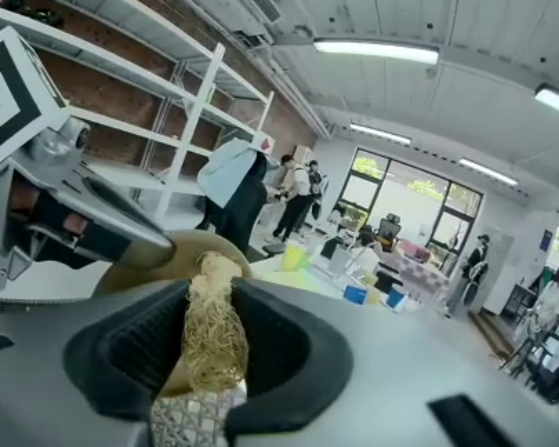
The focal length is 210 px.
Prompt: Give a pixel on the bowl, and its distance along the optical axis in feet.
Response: (164, 261), 0.5 feet

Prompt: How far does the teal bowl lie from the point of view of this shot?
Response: Teal bowl not found.

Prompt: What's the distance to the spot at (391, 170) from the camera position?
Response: Approx. 16.4 feet.

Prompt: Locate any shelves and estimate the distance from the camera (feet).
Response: (119, 61), 2.6 feet

